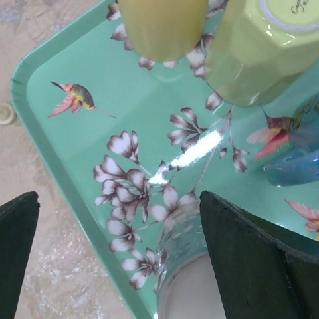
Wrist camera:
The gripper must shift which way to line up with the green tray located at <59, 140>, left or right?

I'm going with left.

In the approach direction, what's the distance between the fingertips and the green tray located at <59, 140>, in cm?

15.0 centimetres or so.

